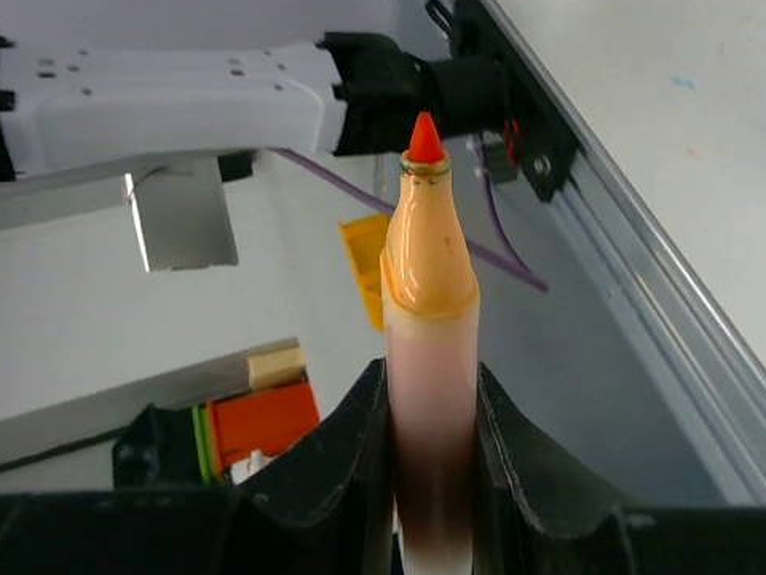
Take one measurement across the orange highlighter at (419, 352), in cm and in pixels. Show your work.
Real size ≈ 1.5 cm
Endpoints: (387, 354), (476, 349)
Size in the image = √((476 - 387)² + (354 - 349)²) = 89 px
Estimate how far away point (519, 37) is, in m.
0.487
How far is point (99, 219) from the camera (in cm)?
262.9
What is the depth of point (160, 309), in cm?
245.6
